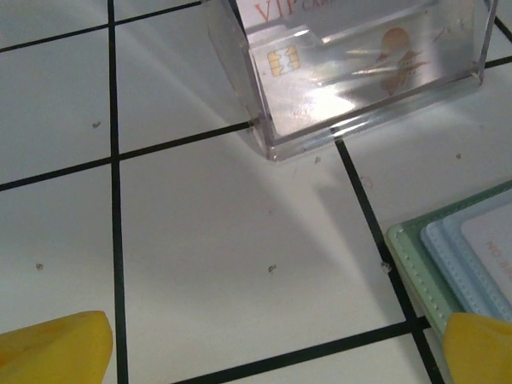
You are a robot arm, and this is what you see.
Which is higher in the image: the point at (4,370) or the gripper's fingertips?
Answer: the gripper's fingertips
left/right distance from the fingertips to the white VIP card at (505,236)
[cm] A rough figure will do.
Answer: right: 8 centimetres
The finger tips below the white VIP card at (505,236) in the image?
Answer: yes
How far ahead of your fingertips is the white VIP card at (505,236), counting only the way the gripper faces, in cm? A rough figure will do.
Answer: approx. 3 centimetres
